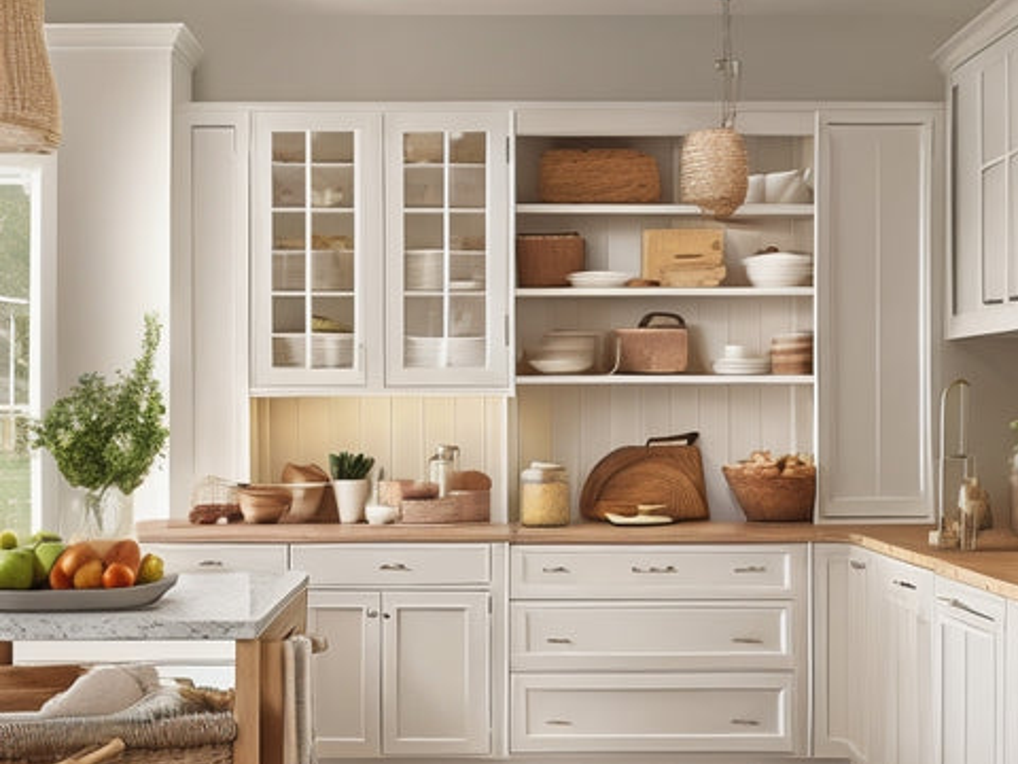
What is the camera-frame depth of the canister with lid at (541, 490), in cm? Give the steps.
Edge pixels: (544, 461), (544, 527)
True size across the line of sight ≈ 23.9 cm
Size in pixels = 527 - 461 = 66 px
Focal length ≈ 1560 px
Distance = focal length · true size / size in pixels = 1560 · 23.9 / 66 = 564.9 cm
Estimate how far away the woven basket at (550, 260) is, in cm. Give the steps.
Edge pixels: (515, 260), (585, 260)
True size across the line of sight ≈ 26.0 cm
Size in pixels = 585 - 515 = 70 px
Distance = focal length · true size / size in pixels = 1560 · 26.0 / 70 = 579.4 cm
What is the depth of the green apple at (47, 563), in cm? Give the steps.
Edge pixels: (61, 540), (37, 585)
True size across the line of sight ≈ 11.5 cm
Size in pixels = √((61 - 37)² + (585 - 540)²) = 51 px
Distance = focal length · true size / size in pixels = 1560 · 11.5 / 51 = 351.8 cm
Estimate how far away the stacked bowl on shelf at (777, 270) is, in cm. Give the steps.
Edge pixels: (745, 271), (812, 268)
True size across the line of sight ≈ 24.9 cm
Size in pixels = √((812 - 745)² + (271 - 268)²) = 67 px
Distance = focal length · true size / size in pixels = 1560 · 24.9 / 67 = 579.8 cm
